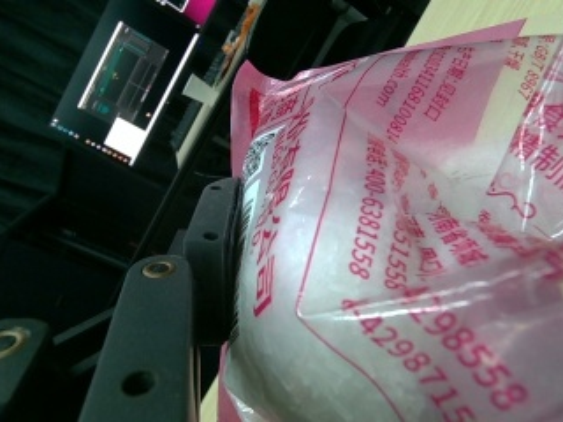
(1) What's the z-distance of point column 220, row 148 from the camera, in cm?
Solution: 169.4 cm
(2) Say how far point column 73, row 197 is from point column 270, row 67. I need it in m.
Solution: 1.264 m
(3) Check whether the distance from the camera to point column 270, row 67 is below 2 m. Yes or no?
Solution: yes
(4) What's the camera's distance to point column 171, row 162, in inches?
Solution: 67.8 in
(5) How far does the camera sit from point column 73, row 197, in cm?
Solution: 183.4 cm
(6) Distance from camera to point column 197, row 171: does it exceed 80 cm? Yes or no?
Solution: yes
